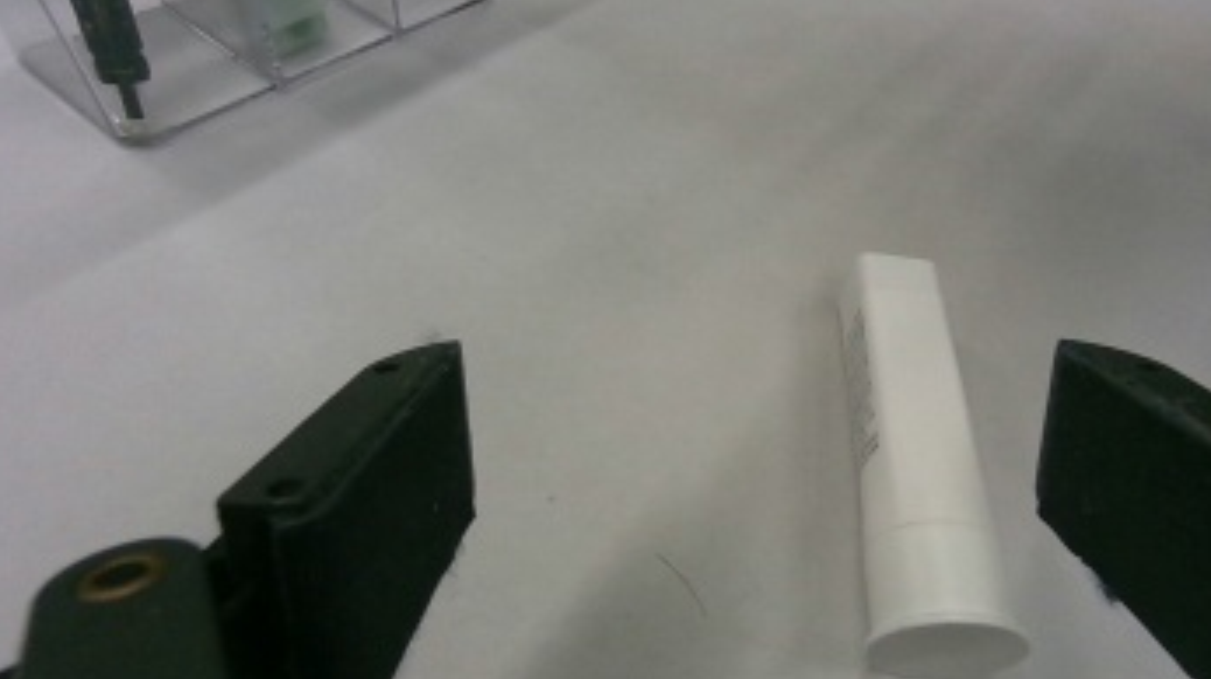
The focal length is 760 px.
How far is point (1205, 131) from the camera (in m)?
0.28
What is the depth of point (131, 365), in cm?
15.3
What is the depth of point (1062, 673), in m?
0.14
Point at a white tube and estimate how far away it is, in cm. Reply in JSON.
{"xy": [946, 635], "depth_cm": 12.3}
